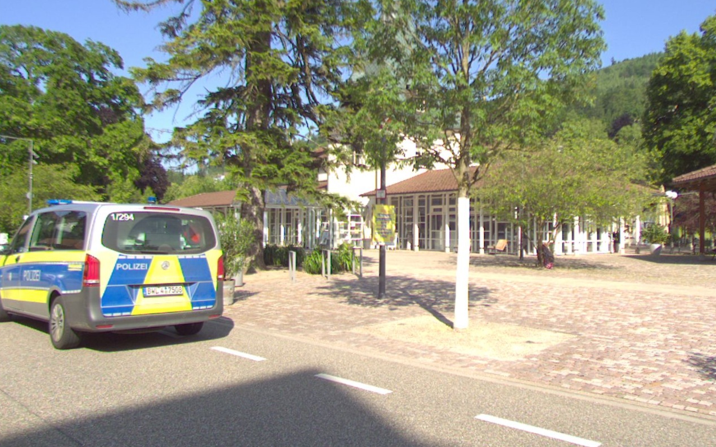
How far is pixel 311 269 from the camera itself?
1834cm

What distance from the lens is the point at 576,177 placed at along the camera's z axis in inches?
730

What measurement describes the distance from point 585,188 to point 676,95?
4047cm

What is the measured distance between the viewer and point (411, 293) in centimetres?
1308

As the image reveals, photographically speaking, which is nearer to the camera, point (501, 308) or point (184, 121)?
point (501, 308)

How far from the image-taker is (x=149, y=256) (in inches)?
261

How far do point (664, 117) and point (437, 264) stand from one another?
141 feet

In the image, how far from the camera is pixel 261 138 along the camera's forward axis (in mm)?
17652

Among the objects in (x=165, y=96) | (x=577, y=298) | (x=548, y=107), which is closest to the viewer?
(x=548, y=107)

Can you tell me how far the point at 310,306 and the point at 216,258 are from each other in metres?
4.45

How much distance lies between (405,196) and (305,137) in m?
14.6

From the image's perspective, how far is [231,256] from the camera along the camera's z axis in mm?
7432

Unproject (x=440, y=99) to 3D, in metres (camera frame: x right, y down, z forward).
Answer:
(1.25, -1.82, 8.36)

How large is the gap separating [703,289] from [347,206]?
957cm

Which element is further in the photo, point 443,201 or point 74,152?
point 74,152

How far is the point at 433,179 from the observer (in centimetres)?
3325

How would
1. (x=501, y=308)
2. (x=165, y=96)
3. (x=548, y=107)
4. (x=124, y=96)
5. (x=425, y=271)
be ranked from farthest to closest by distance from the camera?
(x=124, y=96)
(x=425, y=271)
(x=165, y=96)
(x=501, y=308)
(x=548, y=107)

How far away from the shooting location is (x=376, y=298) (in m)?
12.4

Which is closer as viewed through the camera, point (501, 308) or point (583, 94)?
point (583, 94)

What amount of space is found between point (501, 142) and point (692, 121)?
5041 cm

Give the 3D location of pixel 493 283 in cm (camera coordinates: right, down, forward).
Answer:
(361, 156, 1471)

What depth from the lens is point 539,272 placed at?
18.2 metres

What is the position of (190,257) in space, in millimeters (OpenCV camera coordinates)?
(-2014, 401, 7033)
